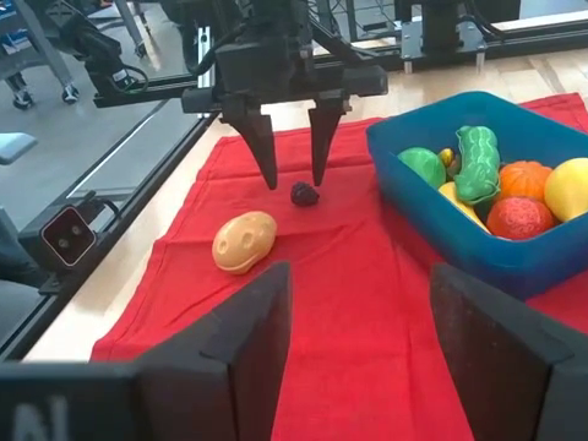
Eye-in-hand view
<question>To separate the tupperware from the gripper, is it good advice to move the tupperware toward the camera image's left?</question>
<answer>No</answer>
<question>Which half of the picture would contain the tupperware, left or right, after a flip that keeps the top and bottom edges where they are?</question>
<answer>Left</answer>
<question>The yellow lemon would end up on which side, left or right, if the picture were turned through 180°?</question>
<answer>Left</answer>
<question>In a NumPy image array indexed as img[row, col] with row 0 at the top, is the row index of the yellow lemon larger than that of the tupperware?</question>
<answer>No</answer>
